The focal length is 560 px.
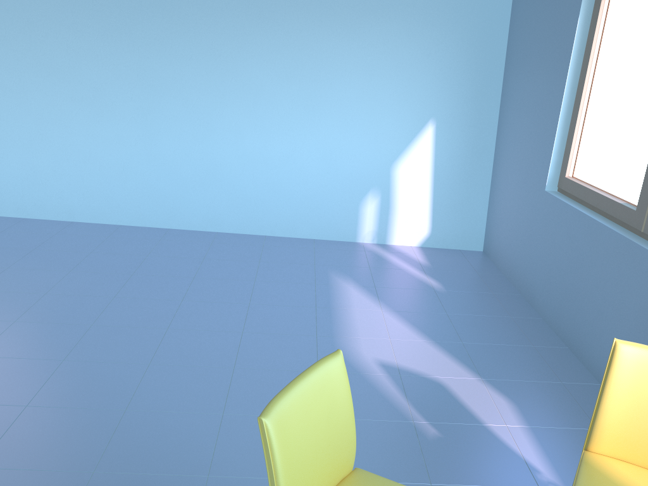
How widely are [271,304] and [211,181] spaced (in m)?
1.50

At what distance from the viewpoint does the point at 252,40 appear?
13.6 ft

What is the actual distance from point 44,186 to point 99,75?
100cm

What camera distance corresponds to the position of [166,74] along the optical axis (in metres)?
4.16

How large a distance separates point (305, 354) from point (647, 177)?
1.76 metres

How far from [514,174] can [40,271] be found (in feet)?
10.5

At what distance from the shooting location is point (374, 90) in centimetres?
423

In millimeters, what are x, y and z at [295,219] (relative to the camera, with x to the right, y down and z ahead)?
(-224, -188, 4455)

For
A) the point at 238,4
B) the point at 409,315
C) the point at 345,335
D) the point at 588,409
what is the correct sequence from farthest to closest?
the point at 238,4, the point at 409,315, the point at 345,335, the point at 588,409

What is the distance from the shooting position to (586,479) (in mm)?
1492

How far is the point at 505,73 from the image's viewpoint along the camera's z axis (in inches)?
165

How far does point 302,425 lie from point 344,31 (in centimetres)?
351

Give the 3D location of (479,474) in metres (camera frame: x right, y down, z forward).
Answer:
(0.56, 0.84, 2.03)

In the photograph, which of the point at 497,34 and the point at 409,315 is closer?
the point at 409,315

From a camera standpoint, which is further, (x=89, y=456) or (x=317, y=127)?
(x=317, y=127)

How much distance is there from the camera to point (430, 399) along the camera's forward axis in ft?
8.08

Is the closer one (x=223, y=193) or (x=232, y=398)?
(x=232, y=398)

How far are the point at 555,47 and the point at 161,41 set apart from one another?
271 centimetres

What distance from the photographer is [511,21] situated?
413 centimetres

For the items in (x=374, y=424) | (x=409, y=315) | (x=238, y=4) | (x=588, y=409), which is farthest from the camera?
(x=238, y=4)

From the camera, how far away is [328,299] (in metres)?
3.40

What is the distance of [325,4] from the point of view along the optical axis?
4106 mm

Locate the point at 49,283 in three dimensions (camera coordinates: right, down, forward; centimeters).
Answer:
(-165, 24, 336)
